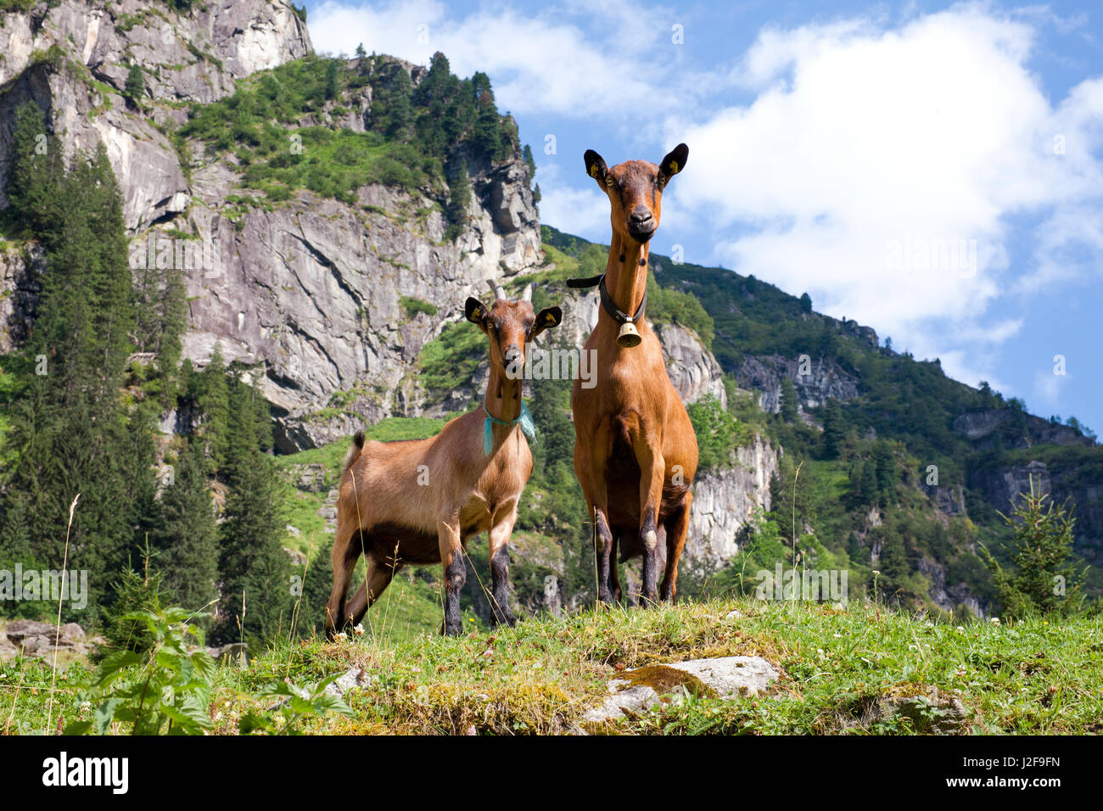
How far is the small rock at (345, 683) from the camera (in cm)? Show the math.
Edge pixels: (326, 690), (368, 673)
Physical size ≈ 35.0 cm
Size in the image = √((368 − 326)² + (690 − 673)²) = 45 px
Focal length ≈ 870 px
Distance = focal length × physical size ÷ size in the image = 870 × 35.0 ÷ 45 = 676.7 cm
